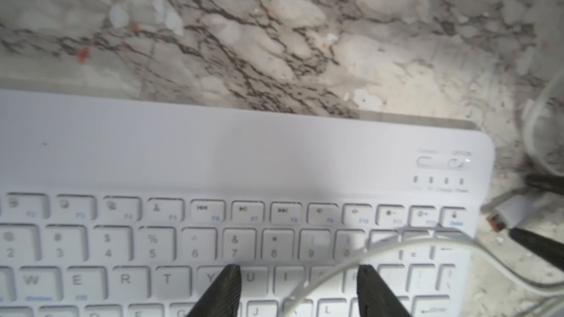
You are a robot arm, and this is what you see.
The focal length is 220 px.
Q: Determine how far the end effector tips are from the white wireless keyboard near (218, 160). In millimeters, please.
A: 57
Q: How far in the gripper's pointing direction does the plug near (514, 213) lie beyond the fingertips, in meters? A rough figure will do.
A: 0.03
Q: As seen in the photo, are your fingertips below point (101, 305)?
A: no
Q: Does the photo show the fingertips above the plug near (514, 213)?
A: no
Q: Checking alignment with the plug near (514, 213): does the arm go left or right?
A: right
